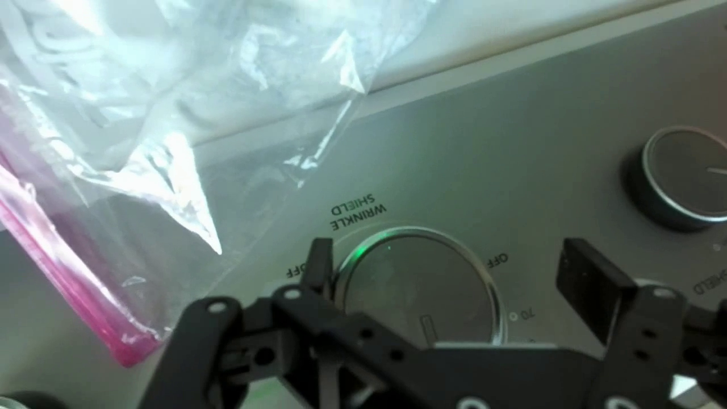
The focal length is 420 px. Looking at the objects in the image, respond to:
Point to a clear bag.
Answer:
[255,85]

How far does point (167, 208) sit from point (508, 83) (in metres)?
0.19

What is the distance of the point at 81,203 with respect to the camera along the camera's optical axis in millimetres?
152

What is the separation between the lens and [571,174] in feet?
0.68

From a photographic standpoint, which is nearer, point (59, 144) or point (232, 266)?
point (59, 144)

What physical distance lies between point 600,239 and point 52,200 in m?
0.22

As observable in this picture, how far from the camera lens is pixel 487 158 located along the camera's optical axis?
0.688 ft

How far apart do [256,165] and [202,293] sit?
57 mm

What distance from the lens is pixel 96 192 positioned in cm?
15.9

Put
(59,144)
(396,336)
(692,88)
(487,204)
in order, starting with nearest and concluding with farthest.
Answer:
(396,336)
(59,144)
(487,204)
(692,88)

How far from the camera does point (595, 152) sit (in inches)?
8.46

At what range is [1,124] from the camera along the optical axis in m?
0.13

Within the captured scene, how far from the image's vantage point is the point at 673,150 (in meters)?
0.20

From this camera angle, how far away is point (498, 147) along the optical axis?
21.3cm

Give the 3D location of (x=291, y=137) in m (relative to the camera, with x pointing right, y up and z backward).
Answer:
(-0.033, 0.030, -0.182)

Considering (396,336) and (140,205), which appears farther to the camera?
(140,205)

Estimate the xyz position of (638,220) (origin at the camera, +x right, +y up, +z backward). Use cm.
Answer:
(13.0, -0.7, -19.9)

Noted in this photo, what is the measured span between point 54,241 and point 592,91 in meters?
0.26
